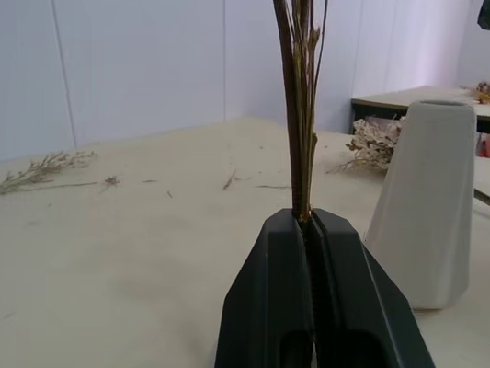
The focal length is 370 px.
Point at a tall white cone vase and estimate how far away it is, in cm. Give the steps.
Location: (418, 235)
Endpoints: (378, 202), (472, 207)
Apparent size = sqrt((472 - 378)^2 + (207 - 202)^2) = 94 px
True size: about 6.0 cm
Depth = focal length * true size / apparent size = 370 * 6.0 / 94 = 23.6 cm
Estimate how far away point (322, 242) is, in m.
0.07
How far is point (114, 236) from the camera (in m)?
0.34
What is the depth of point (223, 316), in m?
0.06
